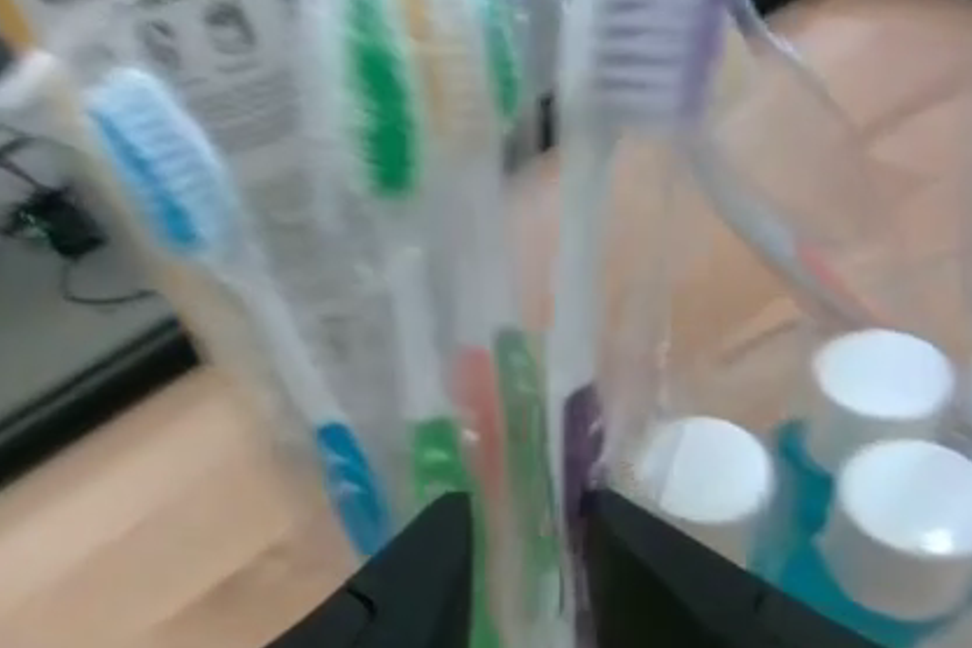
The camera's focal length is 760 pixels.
1. how far r the fingers from the toothbrush at (392, 75)
6.4cm
